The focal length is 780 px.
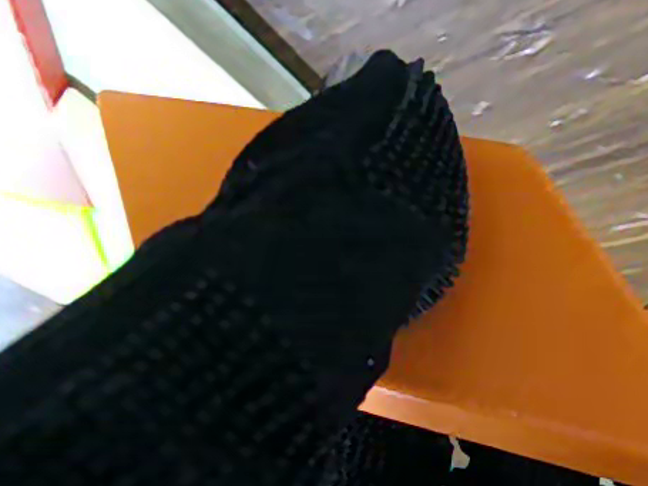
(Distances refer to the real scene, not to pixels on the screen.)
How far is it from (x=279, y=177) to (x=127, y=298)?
19 millimetres

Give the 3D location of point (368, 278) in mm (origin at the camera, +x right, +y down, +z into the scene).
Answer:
(4, 3, 71)

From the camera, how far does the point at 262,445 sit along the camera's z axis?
60 mm

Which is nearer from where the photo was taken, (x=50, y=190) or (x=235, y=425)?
(x=235, y=425)

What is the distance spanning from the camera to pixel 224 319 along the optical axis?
0.205ft

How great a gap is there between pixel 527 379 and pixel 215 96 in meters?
0.098

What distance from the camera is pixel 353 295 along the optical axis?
0.069m

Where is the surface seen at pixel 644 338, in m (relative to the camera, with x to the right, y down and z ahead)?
(0.042, 0.012, 0.097)

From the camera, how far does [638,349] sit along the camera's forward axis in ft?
0.314

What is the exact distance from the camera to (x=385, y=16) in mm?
151

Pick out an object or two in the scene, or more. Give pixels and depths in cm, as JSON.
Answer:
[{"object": "orange triangle", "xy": [507, 329], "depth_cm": 9.9}]

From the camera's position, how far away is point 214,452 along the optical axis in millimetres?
58

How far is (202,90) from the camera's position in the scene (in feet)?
0.546

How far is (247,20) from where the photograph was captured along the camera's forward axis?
6.41 inches

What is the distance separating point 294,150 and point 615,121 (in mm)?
102

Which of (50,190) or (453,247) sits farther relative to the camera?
(50,190)

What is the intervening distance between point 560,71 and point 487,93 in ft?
0.054

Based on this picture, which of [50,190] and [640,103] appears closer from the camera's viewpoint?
[640,103]
